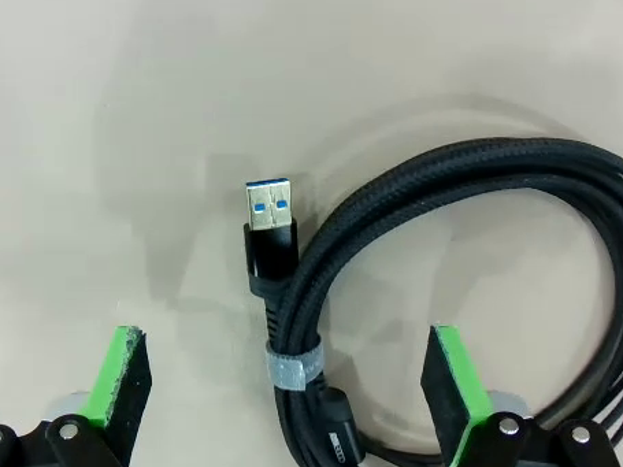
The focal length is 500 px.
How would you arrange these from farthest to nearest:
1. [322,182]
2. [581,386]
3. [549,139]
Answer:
[581,386] > [322,182] > [549,139]

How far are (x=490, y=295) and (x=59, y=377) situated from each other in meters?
0.167

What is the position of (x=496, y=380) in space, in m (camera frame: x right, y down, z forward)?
(0.070, 0.055, 0.172)

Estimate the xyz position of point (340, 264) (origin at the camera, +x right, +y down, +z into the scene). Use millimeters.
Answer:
(8, 9, 139)

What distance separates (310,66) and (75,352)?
0.444ft

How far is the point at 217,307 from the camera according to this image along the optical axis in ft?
0.527

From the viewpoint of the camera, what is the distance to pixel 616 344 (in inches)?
6.25

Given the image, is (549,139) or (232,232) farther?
(232,232)

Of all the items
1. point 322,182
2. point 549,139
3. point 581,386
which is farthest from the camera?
point 581,386

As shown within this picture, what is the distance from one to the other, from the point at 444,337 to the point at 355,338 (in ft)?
0.144

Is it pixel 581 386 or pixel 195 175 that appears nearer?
pixel 195 175

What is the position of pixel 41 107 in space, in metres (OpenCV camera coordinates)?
(-0.084, -0.040, 0.135)

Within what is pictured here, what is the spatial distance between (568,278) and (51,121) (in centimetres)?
17.8

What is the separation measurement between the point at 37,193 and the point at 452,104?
0.134 m

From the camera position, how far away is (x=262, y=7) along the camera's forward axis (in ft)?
0.408

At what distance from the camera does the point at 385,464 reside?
0.185m

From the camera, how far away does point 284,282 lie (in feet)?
0.458

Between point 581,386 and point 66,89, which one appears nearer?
point 66,89

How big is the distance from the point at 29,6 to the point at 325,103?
96mm

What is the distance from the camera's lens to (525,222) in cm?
14.7

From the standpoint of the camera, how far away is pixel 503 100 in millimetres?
132

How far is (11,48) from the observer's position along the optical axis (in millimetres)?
128

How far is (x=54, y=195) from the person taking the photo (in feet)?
0.481
